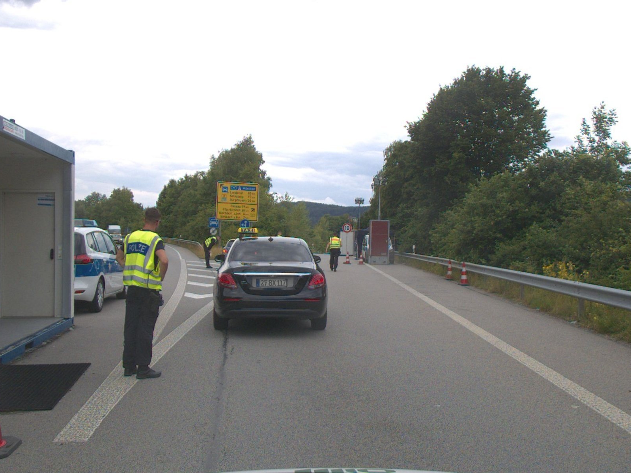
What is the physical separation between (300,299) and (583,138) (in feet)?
77.8

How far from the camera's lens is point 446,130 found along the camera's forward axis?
131 feet

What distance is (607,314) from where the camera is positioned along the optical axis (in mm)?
11669

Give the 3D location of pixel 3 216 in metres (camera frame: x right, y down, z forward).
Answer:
(-5.14, -0.32, 10.45)

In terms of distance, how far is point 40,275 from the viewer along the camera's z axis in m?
10.6

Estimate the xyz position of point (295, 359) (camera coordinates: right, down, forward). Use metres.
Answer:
(-0.25, 1.46, 7.92)

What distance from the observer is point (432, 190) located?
1653 inches

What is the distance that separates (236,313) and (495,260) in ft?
47.5

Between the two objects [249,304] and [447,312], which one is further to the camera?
[447,312]

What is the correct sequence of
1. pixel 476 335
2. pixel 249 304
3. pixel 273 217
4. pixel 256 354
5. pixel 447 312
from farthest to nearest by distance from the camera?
pixel 273 217
pixel 447 312
pixel 476 335
pixel 249 304
pixel 256 354

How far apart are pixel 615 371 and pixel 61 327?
25.3ft

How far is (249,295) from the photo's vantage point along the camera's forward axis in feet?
30.5

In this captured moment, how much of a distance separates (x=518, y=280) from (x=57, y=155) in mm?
11679

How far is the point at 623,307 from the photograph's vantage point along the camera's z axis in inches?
421

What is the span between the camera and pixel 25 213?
1053 cm

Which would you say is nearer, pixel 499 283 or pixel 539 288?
pixel 539 288

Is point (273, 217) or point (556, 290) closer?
point (556, 290)

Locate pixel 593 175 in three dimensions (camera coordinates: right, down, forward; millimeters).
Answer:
(9971, -2086, 22860)

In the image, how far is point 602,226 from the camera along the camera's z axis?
18.1m

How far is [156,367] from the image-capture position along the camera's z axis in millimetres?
7035

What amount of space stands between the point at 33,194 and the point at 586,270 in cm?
1180

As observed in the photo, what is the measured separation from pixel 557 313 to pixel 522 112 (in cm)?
2980

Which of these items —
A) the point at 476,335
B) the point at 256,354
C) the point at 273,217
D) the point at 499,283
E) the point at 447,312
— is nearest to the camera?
the point at 256,354
